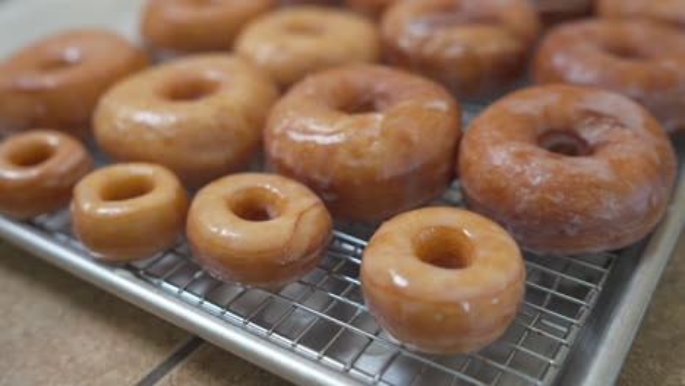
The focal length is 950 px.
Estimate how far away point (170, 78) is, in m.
0.506
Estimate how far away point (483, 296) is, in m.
0.355
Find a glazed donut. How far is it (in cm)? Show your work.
Position in the image: (568, 168)
Endpoints: (460, 155), (674, 180)
Span in the image = sqrt((674 - 460)^2 + (180 - 155)^2) = 215 px
Real span: about 9.3 cm
Distance = focal length * real span / span in the image = 950 * 9.3 / 215 = 41.1 cm
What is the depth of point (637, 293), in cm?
39.0
